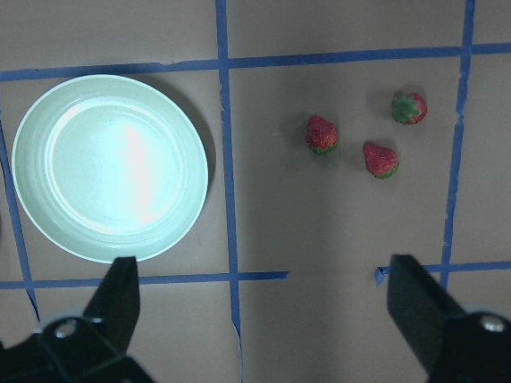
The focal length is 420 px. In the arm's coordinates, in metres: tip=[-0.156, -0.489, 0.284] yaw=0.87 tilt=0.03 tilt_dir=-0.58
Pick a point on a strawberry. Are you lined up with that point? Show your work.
Strawberry: at (321, 132)
Spot straight below the gripper: (248, 141)
Gap right in the picture: about 0.070 m
Gap up in the picture: about 0.012 m
Picture right, in the arm's axes = (cos(yaw), sin(yaw)) = (cos(0.87), sin(0.87)) = (0.645, 0.764)
Picture up, in the arm's axes = (-sin(yaw), cos(yaw)) = (-0.764, 0.645)
Move = gap right * picture right + gap up * picture up = 0.070 * (0.645, 0.764) + 0.012 * (-0.764, 0.645) = (0.036, 0.061) m
New position = tip + move = (-0.156, -0.489) + (0.036, 0.061) = (-0.120, -0.428) m
Length of the move = sqrt(0.036^2 + 0.061^2) = 0.071 m
Lined up (within 0.02 m)? 0.071 >= 0.02, so no
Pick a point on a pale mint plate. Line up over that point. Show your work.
Pale mint plate: at (111, 162)
Spot straight below the gripper: (248, 141)
Gap right in the picture: about -0.143 m
Gap up in the picture: about -0.018 m
Picture right, in the arm's axes = (cos(yaw), sin(yaw)) = (cos(0.87), sin(0.87)) = (0.645, 0.764)
Picture up, in the arm's axes = (-sin(yaw), cos(yaw)) = (-0.764, 0.645)
Move = gap right * picture right + gap up * picture up = -0.143 * (0.645, 0.764) + (-0.018) * (-0.764, 0.645) = (-0.078, -0.121) m
New position = tip + move = (-0.156, -0.489) + (-0.078, -0.121) = (-0.234, -0.610) m
Length of the move = sqrt((-0.078)^2 + (-0.121)^2) = 0.144 m
Lined up to begin with (within 0.02 m)? 0.144 >= 0.02, so no
